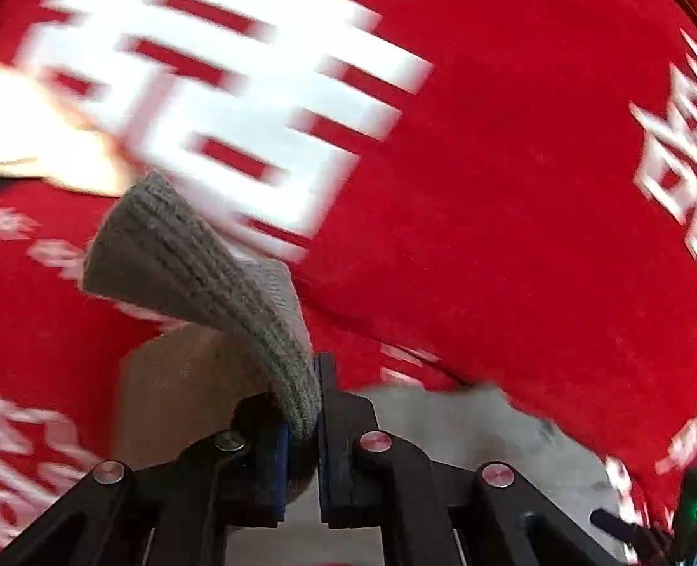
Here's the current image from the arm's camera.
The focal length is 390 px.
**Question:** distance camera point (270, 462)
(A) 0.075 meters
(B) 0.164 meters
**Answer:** (A) 0.075 meters

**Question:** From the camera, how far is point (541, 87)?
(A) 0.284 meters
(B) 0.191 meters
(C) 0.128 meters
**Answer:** (A) 0.284 meters

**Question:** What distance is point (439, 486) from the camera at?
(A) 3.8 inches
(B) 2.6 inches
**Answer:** (B) 2.6 inches

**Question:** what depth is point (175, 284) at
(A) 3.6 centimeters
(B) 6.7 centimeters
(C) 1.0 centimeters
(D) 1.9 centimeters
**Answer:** (B) 6.7 centimeters

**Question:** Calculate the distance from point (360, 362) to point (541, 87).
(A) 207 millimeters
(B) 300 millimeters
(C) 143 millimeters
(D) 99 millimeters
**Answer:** (B) 300 millimeters

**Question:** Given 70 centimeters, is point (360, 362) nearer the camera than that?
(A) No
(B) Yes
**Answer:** (B) Yes

